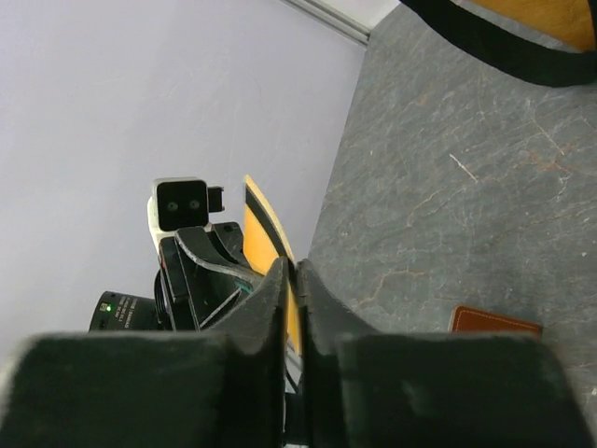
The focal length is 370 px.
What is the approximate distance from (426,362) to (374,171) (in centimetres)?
59.5

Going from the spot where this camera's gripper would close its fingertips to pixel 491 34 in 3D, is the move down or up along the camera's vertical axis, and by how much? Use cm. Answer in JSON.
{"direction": "up", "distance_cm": 19.1}

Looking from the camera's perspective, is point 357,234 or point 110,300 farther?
point 357,234

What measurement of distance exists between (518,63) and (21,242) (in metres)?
0.773

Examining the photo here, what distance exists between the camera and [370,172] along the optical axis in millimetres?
617

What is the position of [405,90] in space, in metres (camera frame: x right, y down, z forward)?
(0.177, -0.221, 0.595)

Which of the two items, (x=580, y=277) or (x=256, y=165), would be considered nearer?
(x=580, y=277)

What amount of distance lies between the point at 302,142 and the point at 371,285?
0.418m

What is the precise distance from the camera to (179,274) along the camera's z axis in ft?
0.857

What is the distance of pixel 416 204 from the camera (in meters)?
0.478

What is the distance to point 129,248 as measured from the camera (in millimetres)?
698

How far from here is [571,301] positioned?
0.272m

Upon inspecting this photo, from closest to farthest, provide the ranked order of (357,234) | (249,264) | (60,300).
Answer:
(249,264) < (357,234) < (60,300)

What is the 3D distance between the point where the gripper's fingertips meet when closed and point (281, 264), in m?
0.012

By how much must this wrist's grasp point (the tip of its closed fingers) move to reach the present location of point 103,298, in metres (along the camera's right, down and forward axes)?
(-0.162, 0.044, 0.158)

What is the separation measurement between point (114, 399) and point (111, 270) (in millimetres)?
740

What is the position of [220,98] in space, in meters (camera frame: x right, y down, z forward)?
(-0.159, -0.264, 0.759)

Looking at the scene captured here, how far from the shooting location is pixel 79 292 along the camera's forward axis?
0.669 metres

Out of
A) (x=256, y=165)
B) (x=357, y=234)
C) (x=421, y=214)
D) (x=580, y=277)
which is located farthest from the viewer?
(x=256, y=165)

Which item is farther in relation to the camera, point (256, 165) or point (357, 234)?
point (256, 165)

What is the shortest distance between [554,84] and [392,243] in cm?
25.4

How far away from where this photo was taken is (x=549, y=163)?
32.2 cm

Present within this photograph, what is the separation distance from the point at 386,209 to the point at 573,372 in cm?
31.7

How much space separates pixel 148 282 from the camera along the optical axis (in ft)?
2.329

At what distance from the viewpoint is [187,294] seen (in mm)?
255

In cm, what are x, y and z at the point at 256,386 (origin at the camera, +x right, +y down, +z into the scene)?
(-0.6, 2.2, 4.9)

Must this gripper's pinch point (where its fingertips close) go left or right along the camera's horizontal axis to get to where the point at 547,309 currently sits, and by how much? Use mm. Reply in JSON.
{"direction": "right", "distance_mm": 200}
